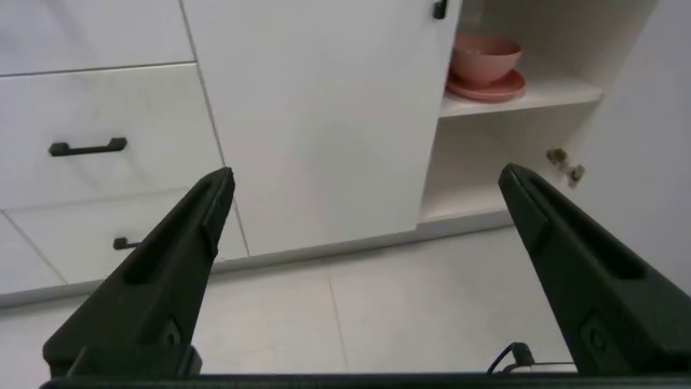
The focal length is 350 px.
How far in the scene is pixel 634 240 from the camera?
0.724 metres

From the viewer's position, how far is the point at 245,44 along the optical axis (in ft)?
1.628

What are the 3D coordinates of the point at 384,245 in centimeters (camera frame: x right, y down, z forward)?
(10.7, 12.2, 92.6)

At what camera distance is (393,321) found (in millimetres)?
776

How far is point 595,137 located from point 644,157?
0.104m

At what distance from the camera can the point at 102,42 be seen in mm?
461

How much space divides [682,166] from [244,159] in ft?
2.542

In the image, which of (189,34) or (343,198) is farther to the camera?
(343,198)

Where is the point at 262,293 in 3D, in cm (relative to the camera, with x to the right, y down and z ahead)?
(-18.8, 21.9, 81.8)

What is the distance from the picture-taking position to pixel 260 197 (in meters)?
0.675

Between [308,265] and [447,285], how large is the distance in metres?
0.343

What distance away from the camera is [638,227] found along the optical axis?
711 mm

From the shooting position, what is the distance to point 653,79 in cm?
63.2

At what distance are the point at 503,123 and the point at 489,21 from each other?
1.011 feet

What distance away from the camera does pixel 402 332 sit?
757mm

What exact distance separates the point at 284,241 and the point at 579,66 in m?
0.752

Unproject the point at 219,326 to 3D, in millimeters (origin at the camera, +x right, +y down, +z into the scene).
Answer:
(-268, 275, 757)

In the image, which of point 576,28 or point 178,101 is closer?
point 178,101

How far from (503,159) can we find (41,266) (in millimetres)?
1136

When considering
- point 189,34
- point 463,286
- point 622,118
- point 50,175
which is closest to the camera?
point 189,34

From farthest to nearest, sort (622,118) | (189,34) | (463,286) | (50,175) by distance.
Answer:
(463,286) → (622,118) → (50,175) → (189,34)

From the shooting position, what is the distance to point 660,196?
2.176 ft

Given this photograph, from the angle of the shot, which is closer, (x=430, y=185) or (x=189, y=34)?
(x=189, y=34)
